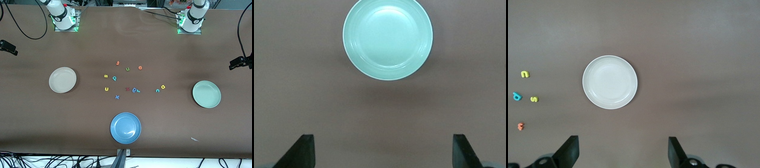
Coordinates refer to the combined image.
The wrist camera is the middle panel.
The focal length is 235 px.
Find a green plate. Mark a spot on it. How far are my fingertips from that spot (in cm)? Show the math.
Where the fingertips would meet: at (384, 139), depth ≈ 16.4 cm
Green plate: at (388, 35), depth ≈ 53.3 cm
Forward = object depth - fingertip depth = 53.3 - 16.4 = 36.9 cm
Right of the fingertips ≈ -1.4 cm
Down from the fingertips ≈ -9.6 cm
Total distance = √(forward² + right² + down²) = √(36.9² + (-1.4)² + (-9.6)²) = 38.2 cm
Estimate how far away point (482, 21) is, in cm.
52.9
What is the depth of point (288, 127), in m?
0.581
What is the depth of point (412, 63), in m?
0.533
